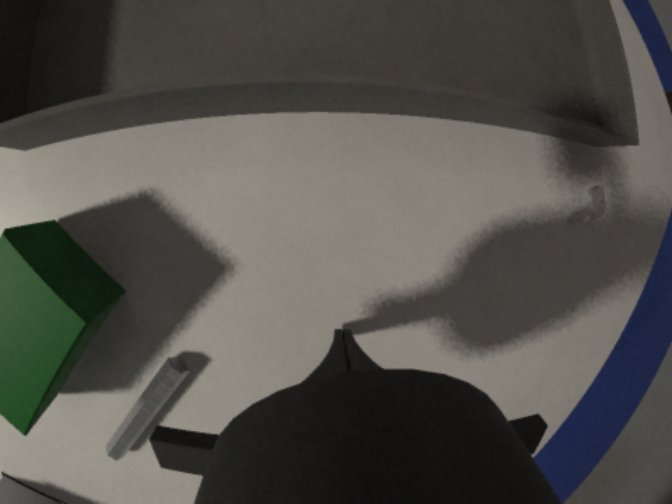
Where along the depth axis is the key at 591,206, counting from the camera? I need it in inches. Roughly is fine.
6 in
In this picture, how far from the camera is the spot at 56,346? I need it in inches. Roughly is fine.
3 in
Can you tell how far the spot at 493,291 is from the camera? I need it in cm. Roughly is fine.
14 cm
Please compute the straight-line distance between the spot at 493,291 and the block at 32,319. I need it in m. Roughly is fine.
0.18 m
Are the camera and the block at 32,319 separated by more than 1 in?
yep
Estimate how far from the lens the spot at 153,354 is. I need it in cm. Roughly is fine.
11 cm
